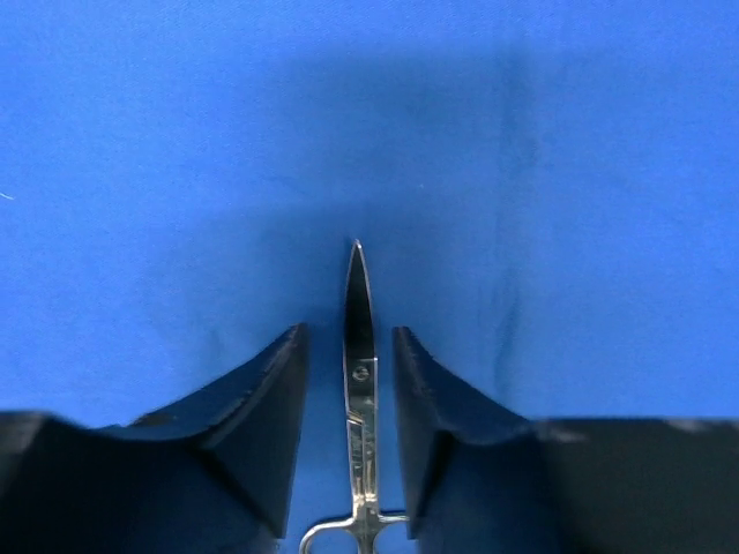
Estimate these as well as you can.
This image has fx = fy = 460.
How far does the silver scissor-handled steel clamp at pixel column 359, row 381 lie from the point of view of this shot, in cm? 15.9 cm.
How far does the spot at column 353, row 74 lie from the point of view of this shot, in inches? 5.3 in.
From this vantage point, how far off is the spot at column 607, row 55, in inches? 5.6 in.
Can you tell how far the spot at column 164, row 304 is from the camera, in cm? 14.8 cm.
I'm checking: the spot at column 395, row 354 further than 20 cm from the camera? Nope.
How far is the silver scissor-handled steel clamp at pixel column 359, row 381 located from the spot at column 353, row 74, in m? 0.100 m.
